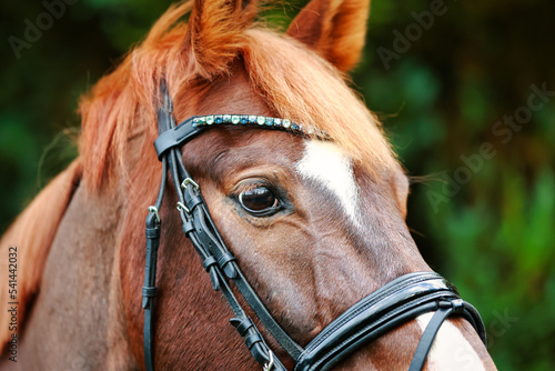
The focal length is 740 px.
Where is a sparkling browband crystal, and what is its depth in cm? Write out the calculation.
Pixel: (258, 123)
Edges: (195, 117), (326, 134)
Size in pixels = sqrt((326 - 195)^2 + (134 - 117)^2) = 132 px
True size ≈ 13.5 cm
Depth = focal length * true size / size in pixels = 740 * 13.5 / 132 = 75.7 cm
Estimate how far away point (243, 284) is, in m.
0.71
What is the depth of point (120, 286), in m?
0.80
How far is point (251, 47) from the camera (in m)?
0.81
